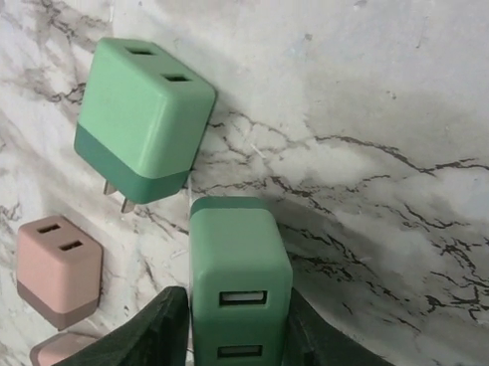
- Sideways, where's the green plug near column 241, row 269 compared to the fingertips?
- 0.3 centimeters to the right.
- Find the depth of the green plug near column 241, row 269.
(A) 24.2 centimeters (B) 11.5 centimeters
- B
